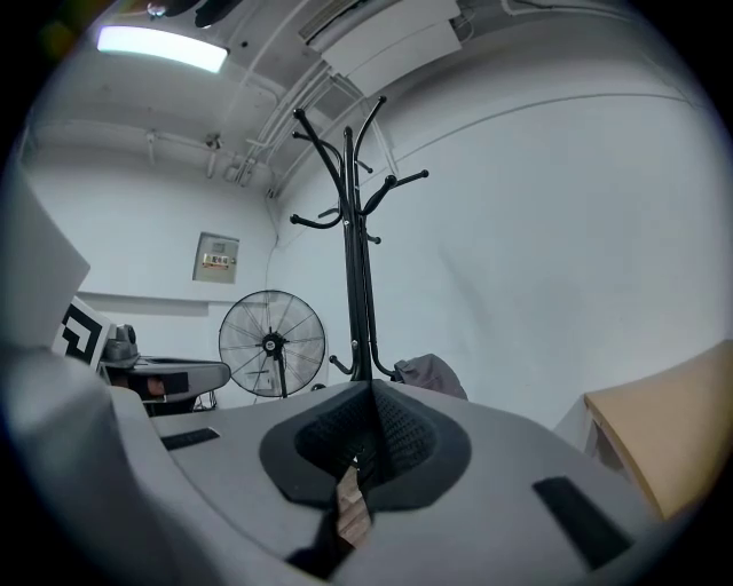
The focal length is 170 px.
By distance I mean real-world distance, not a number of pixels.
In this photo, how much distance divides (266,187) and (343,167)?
2728 millimetres

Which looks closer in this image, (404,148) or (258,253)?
(404,148)

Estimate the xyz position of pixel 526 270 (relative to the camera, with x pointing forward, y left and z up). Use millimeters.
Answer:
(573, -658, 101)

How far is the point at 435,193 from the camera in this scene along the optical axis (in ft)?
2.852

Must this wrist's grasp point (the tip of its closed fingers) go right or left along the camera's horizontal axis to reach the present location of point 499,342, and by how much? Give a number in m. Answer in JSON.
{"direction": "right", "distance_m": 0.551}

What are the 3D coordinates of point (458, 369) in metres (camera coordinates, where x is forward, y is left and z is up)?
(0.695, -0.405, -0.336)

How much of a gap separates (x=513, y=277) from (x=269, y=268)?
8.491 ft

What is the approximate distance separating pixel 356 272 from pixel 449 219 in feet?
2.395

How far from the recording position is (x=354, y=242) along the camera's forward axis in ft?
1.181

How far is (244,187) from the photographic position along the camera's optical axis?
2.054 m

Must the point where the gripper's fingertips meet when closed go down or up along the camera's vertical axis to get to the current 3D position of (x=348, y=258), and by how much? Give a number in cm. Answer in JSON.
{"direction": "up", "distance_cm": 13.0}

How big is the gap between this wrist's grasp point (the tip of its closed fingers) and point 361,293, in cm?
24.1

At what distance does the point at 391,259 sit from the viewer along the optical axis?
3.330 ft

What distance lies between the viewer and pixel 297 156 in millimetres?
1872

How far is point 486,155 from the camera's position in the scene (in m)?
0.689

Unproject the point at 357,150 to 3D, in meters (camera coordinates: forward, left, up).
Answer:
(0.421, 0.032, 0.425)

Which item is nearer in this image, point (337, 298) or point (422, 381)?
point (422, 381)

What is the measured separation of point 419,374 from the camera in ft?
0.990

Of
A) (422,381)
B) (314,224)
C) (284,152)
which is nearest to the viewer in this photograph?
(422,381)

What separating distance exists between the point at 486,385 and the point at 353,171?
0.920m

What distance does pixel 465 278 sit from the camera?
2.407 feet

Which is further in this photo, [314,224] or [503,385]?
[503,385]

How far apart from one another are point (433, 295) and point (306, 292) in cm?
121.2

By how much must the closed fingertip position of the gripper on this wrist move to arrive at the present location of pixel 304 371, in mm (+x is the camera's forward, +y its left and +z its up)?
(1124, 495, -542)

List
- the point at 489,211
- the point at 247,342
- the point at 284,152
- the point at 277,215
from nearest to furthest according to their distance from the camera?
the point at 489,211 < the point at 247,342 < the point at 284,152 < the point at 277,215

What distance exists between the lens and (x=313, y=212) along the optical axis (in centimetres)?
172.2

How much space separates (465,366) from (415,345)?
0.266 metres
